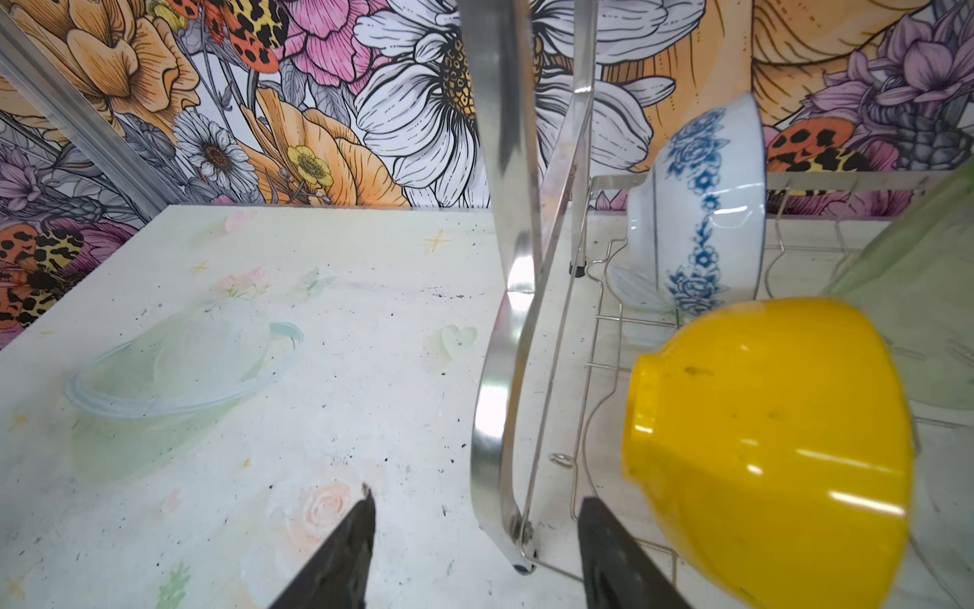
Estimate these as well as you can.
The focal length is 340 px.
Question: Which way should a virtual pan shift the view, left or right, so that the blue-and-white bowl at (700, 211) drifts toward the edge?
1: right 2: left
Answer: 2

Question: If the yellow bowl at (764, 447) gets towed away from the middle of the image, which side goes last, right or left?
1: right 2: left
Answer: 2

